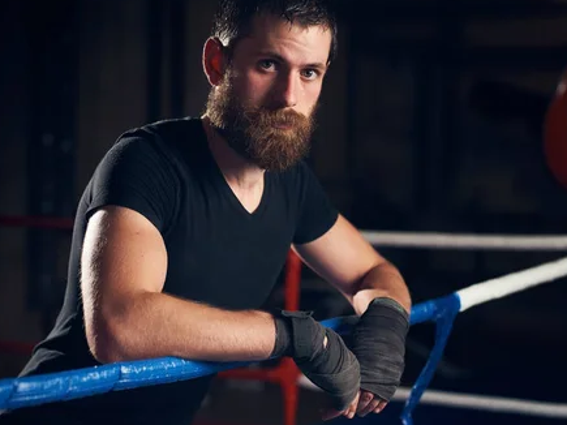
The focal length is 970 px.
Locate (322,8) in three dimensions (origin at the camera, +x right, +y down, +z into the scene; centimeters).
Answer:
(7, -34, 162)

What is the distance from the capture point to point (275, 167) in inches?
62.9

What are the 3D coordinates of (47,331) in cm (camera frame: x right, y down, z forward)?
(-132, 67, 548)

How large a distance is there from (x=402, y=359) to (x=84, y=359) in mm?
499

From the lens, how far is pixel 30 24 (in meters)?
5.36

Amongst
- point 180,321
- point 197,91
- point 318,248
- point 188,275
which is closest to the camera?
point 180,321

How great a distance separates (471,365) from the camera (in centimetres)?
622

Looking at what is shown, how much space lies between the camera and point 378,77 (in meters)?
9.07

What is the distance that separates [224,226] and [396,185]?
298 inches

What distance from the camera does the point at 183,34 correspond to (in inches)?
257

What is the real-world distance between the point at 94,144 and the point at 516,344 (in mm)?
3449

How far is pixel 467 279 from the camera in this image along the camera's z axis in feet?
24.6

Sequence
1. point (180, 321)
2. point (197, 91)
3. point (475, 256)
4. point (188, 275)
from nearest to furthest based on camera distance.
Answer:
point (180, 321), point (188, 275), point (197, 91), point (475, 256)

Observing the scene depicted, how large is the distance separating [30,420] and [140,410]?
17cm

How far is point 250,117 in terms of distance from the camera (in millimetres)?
1582

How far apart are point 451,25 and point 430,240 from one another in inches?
266

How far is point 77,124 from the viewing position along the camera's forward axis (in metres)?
5.77

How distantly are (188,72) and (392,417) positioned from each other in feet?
10.8

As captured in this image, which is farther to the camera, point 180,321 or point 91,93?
point 91,93

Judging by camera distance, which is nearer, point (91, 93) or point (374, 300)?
point (374, 300)

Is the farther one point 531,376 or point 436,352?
point 531,376

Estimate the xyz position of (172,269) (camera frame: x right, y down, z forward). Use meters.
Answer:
(-0.18, 0.09, 1.58)

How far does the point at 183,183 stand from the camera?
1.57 m
